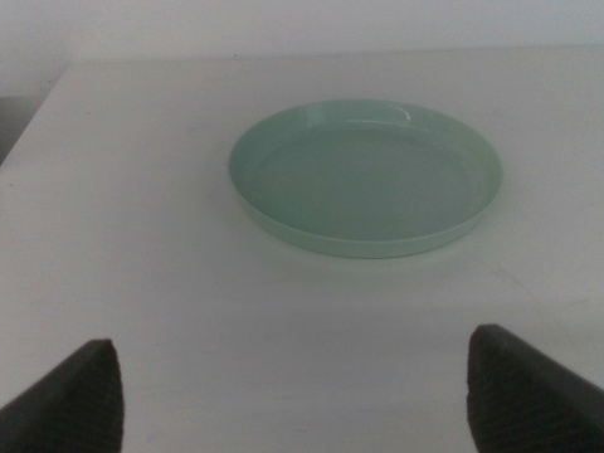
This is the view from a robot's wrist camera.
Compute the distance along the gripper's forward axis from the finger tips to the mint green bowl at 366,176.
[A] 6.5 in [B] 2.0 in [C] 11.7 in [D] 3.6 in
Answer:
C
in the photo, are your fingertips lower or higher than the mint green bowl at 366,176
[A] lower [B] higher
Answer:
A
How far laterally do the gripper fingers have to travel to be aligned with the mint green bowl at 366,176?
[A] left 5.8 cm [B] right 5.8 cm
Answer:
B
